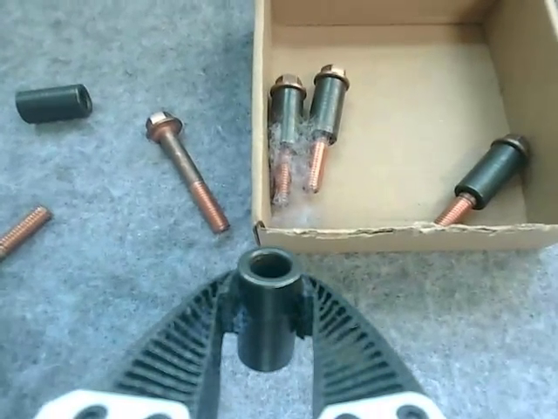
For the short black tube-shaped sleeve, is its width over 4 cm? No
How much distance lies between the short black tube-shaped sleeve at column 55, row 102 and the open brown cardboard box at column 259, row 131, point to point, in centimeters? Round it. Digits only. 13
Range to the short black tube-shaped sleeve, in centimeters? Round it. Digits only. 22
